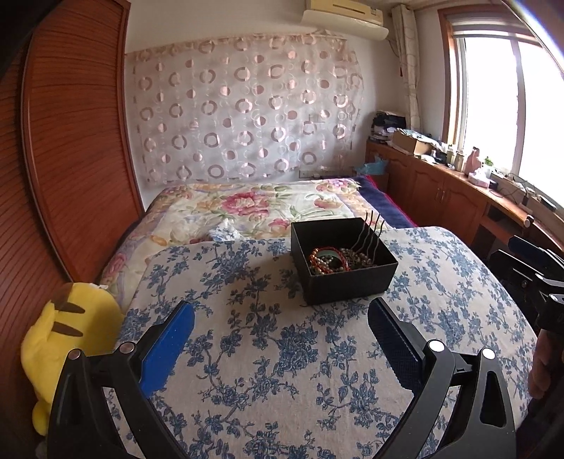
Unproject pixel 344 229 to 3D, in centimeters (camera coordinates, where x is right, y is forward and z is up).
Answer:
(10.8, 36.4, 1.9)

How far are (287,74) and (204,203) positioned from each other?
1.46 meters

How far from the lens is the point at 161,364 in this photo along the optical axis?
6.7 centimetres

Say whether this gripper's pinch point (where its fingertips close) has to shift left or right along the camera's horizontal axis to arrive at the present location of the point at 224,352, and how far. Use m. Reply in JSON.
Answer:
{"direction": "left", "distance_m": 0.067}

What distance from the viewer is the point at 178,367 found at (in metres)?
0.20

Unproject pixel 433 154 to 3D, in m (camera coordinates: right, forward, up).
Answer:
(1.279, 1.402, 0.722)

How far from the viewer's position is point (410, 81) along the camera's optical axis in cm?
140.1

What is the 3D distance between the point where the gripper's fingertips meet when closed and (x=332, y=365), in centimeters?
14.2

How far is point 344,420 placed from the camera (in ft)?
0.50

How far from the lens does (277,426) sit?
5.98 inches

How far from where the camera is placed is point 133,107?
56.60 inches

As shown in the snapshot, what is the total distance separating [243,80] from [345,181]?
1310mm

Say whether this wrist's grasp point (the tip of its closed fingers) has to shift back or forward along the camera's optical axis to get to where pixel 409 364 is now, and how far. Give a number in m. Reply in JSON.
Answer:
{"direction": "back", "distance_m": 0.068}

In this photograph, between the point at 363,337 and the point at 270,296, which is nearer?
the point at 363,337

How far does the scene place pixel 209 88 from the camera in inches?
60.91

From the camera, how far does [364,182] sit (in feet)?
4.73

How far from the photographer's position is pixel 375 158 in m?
1.91

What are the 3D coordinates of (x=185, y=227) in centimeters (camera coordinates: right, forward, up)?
(-46.0, 96.7, 6.1)

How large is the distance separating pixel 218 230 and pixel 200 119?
142.5cm

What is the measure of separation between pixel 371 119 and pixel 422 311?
2.31 m

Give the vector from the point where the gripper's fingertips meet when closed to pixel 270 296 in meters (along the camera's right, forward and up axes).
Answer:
(-0.015, 0.166, -0.044)

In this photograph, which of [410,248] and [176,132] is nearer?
[410,248]

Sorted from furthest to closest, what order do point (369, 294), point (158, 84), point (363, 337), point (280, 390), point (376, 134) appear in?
point (376, 134) > point (158, 84) > point (369, 294) > point (363, 337) > point (280, 390)

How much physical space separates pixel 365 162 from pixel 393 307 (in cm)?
228.7

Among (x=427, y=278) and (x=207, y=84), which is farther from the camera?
(x=207, y=84)

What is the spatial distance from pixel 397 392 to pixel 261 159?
212.4cm

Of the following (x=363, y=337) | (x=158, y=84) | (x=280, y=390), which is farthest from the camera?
(x=158, y=84)
